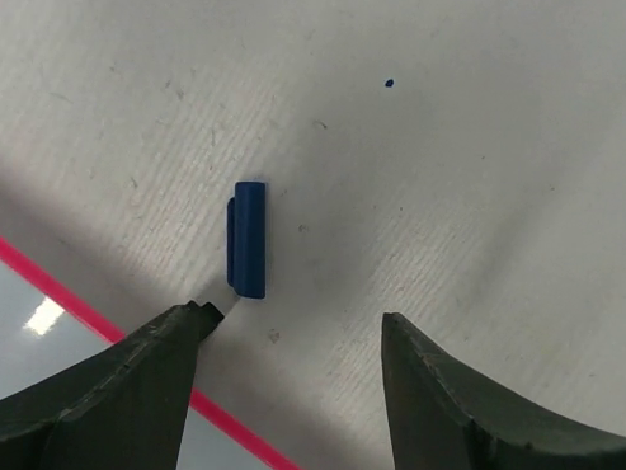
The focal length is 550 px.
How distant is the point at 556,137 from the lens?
197 mm

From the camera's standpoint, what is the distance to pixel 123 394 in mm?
95

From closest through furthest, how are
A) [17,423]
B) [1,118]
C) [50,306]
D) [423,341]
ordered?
[17,423] < [423,341] < [50,306] < [1,118]

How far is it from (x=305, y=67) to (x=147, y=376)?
0.123 metres

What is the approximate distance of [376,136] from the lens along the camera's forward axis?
196mm

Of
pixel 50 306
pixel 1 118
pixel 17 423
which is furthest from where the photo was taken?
pixel 1 118

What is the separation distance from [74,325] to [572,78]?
0.188 m

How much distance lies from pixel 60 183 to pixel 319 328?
10.9cm

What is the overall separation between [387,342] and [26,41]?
0.160 meters

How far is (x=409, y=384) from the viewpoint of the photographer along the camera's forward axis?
110 millimetres

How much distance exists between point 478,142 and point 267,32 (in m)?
0.083

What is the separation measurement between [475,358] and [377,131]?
9.4 cm

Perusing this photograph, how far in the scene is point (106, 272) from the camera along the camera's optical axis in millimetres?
204

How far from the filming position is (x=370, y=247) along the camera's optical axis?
0.203m

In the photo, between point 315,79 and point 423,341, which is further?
point 315,79

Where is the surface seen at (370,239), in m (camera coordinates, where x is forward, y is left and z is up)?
(0.203, -0.021, -0.002)

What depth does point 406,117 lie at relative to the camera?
0.195 meters

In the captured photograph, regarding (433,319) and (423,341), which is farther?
(433,319)

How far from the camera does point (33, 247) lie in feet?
0.664

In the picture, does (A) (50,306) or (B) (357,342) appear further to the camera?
(B) (357,342)

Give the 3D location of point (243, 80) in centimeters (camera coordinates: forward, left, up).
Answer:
(19.3, 2.4, 5.3)

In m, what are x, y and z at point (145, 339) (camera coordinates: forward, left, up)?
(0.117, 0.036, -0.023)

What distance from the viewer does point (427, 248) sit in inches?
8.01
